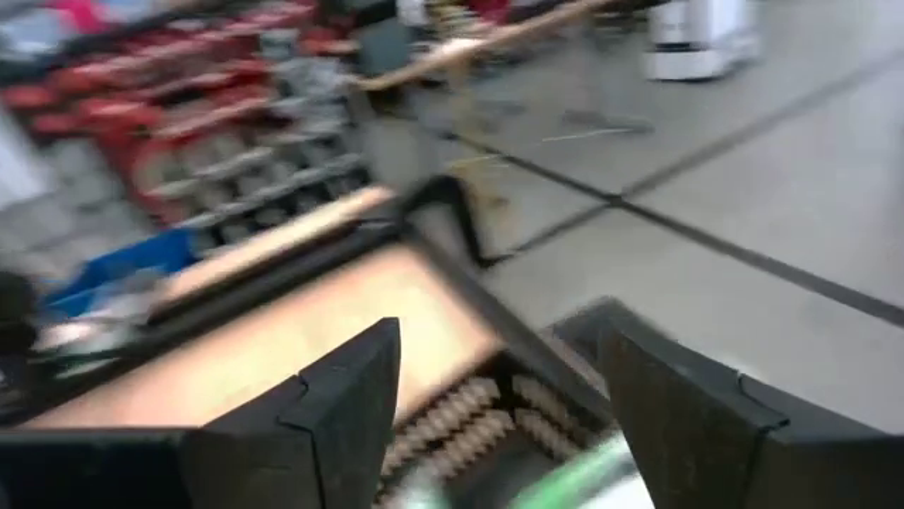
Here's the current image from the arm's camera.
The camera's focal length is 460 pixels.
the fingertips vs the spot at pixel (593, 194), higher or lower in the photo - Lower
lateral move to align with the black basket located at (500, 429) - 1.5 centimeters right
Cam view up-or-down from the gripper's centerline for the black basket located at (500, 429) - Down
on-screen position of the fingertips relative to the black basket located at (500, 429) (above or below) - Above
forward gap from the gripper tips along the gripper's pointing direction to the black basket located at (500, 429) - 10.4 centimeters
